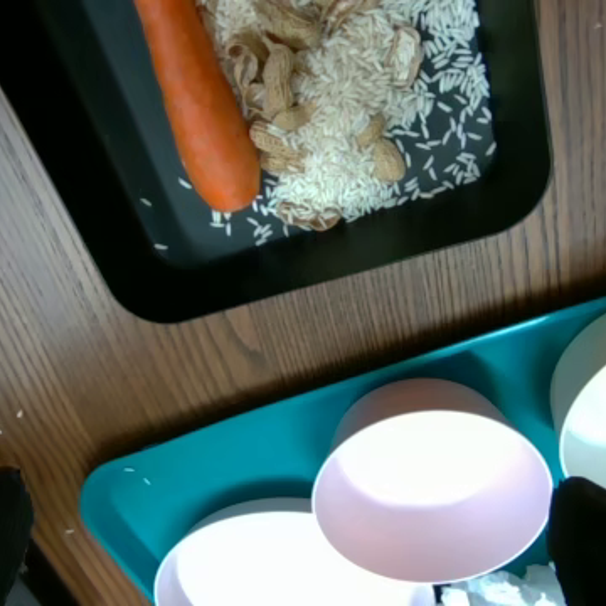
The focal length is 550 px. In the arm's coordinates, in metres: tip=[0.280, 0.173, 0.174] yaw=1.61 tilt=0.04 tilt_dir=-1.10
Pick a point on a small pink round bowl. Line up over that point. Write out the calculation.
Small pink round bowl: at (433, 482)
Where the gripper would land: (303, 204)
Gap right in the image ≈ 0.080 m
Gap up in the image ≈ -0.166 m
Image right, in the arm's axes = (cos(yaw), sin(yaw)) = (cos(1.61), sin(1.61)) = (-0.039, 0.999)
Image up, in the arm's axes = (-sin(yaw), cos(yaw)) = (-0.999, -0.039)
Move = gap right × image right + gap up × image up = 0.080 × (-0.039, 0.999) + (-0.166) × (-0.999, -0.039) = (0.163, 0.086) m
Goal = tip + move = (0.280, 0.173) + (0.163, 0.086) = (0.443, 0.259) m
Distance to move = √(0.163² + 0.086²) = 0.184 m
Lined up to begin with (within 0.02 m)? 0.184 ≥ 0.02, so no
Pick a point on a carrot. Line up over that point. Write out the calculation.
Carrot: at (219, 159)
Where the gripper would land: (303, 204)
Gap right in the image ≈ -0.034 m
Gap up in the image ≈ 0.025 m
Image right, in the arm's axes = (cos(yaw), sin(yaw)) = (cos(1.61), sin(1.61)) = (-0.039, 0.999)
Image up, in the arm's axes = (-sin(yaw), cos(yaw)) = (-0.999, -0.039)
Move = gap right × image right + gap up × image up = -0.034 × (-0.039, 0.999) + 0.025 × (-0.999, -0.039) = (-0.024, -0.035) m
Goal = tip + move = (0.280, 0.173) + (-0.024, -0.035) = (0.256, 0.138) m
Distance to move = √((-0.024)² + (-0.035)²) = 0.042 m
Lined up to begin with (within 0.02 m)? 0.042 ≥ 0.02, so no
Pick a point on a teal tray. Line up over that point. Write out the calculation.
Teal tray: at (249, 457)
Where the gripper would land: (303, 204)
Gap right in the image ≈ -0.030 m
Gap up in the image ≈ -0.158 m
Image right, in the arm's axes = (cos(yaw), sin(yaw)) = (cos(1.61), sin(1.61)) = (-0.039, 0.999)
Image up, in the arm's axes = (-sin(yaw), cos(yaw)) = (-0.999, -0.039)
Move = gap right × image right + gap up × image up = -0.030 × (-0.039, 0.999) + (-0.158) × (-0.999, -0.039) = (0.159, -0.024) m
Goal = tip + move = (0.280, 0.173) + (0.159, -0.024) = (0.439, 0.149) m
Distance to move = √(0.159² + (-0.024)²) = 0.161 m
Lined up to begin with (within 0.02 m)? 0.161 ≥ 0.02, so no
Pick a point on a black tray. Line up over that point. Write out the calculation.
Black tray: at (63, 44)
Where the gripper would land: (303, 204)
Gap right in the image ≈ -0.101 m
Gap up in the image ≈ 0.067 m
Image right, in the arm's axes = (cos(yaw), sin(yaw)) = (cos(1.61), sin(1.61)) = (-0.039, 0.999)
Image up, in the arm's axes = (-sin(yaw), cos(yaw)) = (-0.999, -0.039)
Move = gap right × image right + gap up × image up = -0.101 × (-0.039, 0.999) + 0.067 × (-0.999, -0.039) = (-0.063, -0.104) m
Goal = tip + move = (0.280, 0.173) + (-0.063, -0.104) = (0.217, 0.069) m
Distance to move = √((-0.063)² + (-0.104)²) = 0.122 m
Lined up to begin with (within 0.02 m)? 0.122 ≥ 0.02, so no
